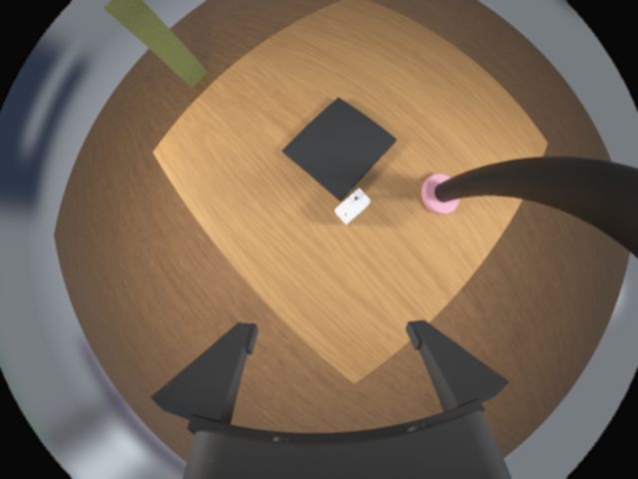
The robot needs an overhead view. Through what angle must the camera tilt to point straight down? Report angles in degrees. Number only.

6

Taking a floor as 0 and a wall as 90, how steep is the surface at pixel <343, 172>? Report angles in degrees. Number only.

0

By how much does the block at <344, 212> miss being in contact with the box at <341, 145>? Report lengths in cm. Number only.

1.3

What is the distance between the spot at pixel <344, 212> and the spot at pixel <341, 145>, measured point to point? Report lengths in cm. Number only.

15.6

